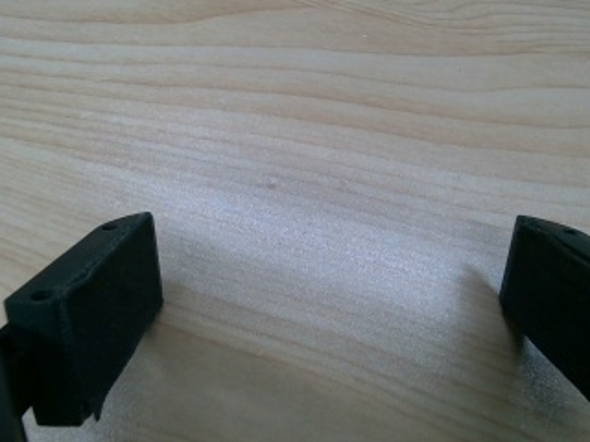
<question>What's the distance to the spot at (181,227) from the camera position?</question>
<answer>10.9 centimetres.</answer>
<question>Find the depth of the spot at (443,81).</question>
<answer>13.4 centimetres.</answer>
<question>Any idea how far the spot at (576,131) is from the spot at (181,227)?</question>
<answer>12.4 centimetres.</answer>
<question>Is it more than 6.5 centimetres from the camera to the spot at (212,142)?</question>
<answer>Yes.</answer>
